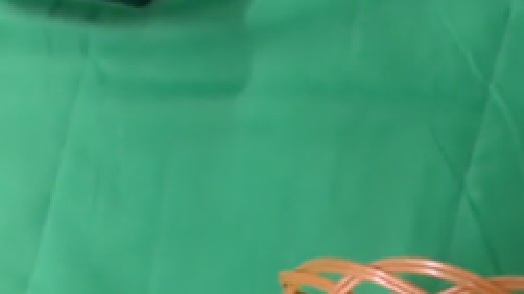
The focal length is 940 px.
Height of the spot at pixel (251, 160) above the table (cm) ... 0.0
